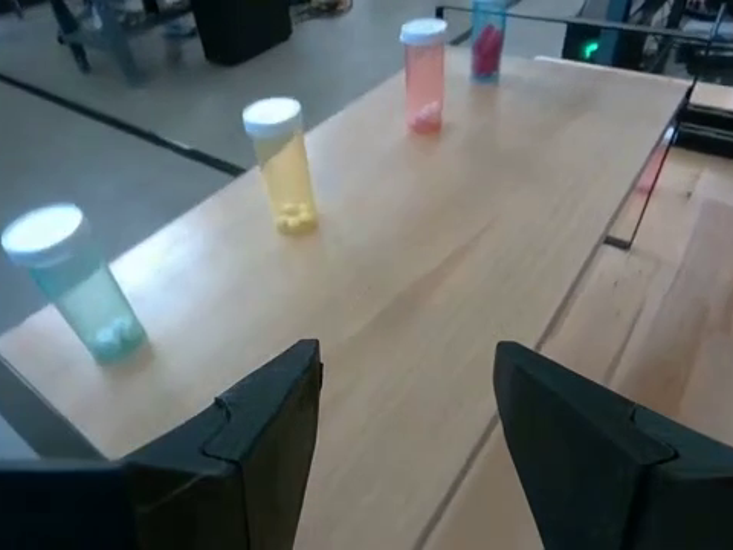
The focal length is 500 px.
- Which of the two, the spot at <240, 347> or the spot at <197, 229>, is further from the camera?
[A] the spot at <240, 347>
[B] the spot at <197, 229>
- [B]
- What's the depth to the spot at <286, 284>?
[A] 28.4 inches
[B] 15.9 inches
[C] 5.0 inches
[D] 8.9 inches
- [D]
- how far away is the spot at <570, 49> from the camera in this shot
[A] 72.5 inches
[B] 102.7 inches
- [A]
